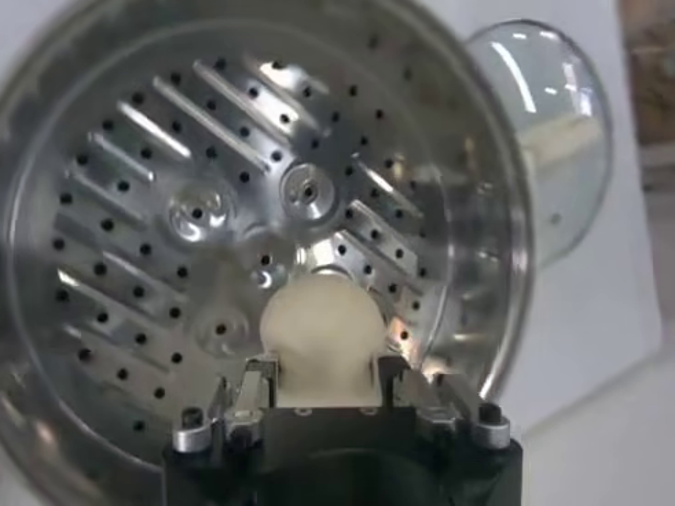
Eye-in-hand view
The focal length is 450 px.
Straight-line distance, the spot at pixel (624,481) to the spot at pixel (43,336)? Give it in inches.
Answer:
22.9 inches
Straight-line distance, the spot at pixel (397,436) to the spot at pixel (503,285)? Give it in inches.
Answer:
6.7 inches
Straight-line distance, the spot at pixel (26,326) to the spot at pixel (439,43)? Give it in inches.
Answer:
10.5 inches
